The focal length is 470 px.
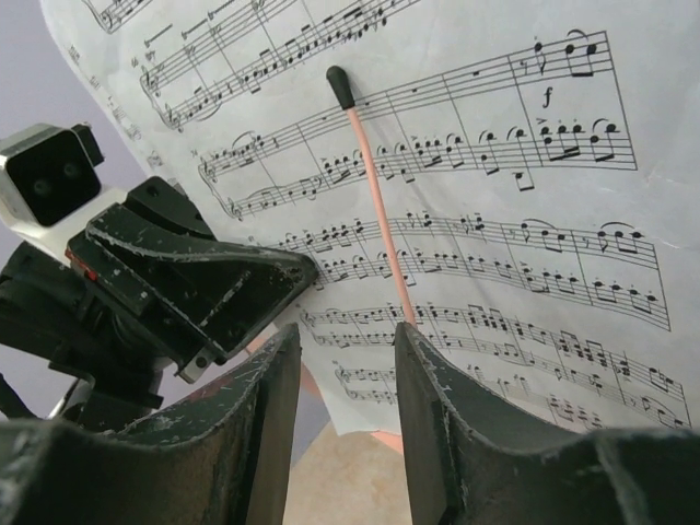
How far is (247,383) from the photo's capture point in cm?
9.3

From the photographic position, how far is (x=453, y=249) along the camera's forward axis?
0.512 ft

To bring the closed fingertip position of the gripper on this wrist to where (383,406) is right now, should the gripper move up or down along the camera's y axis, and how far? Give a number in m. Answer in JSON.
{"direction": "down", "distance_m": 0.054}

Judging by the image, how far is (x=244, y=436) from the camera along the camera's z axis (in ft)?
0.24

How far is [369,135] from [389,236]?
39 mm

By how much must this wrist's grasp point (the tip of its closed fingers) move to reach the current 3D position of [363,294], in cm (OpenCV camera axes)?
(0.7, -0.8, 5.6)

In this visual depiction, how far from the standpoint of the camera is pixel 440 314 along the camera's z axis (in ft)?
0.60

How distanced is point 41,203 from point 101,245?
4.1 cm

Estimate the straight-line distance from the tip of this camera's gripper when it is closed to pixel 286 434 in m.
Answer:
0.05

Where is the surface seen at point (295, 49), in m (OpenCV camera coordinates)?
(-0.017, -0.066, 0.146)

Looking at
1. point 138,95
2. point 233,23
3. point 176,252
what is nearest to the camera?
point 233,23

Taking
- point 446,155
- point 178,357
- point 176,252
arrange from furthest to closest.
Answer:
point 178,357 > point 176,252 > point 446,155

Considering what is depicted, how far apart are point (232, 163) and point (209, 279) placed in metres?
0.07

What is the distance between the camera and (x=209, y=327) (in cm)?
24.5

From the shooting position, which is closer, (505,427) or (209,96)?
(505,427)

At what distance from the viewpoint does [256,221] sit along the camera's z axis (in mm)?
211

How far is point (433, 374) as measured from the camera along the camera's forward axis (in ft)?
0.32

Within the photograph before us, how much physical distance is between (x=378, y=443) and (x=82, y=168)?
729 millimetres

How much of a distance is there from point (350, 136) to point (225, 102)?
0.05 metres

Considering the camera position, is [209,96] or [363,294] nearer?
[209,96]

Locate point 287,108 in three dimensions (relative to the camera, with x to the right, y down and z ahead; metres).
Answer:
(-0.021, -0.053, 0.162)

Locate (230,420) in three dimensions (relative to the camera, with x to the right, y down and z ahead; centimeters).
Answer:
(-1.9, 2.5, 7.4)

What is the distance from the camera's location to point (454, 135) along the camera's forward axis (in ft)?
0.43

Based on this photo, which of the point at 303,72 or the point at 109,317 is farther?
the point at 109,317

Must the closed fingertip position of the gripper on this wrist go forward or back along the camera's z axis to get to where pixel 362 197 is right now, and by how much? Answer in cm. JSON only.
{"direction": "forward", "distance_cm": 2.1}

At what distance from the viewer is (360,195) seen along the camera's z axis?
0.557ft

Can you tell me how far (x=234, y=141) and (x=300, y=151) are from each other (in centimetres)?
3.1
